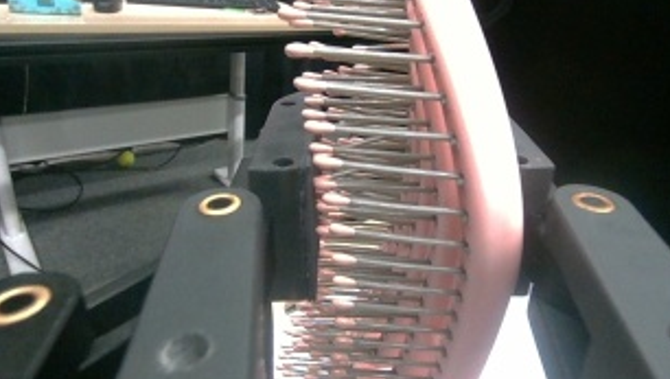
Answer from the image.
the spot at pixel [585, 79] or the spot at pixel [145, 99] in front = The spot at pixel [585, 79].
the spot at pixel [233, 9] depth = 137.0 centimetres.
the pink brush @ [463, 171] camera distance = 7.6 centimetres.
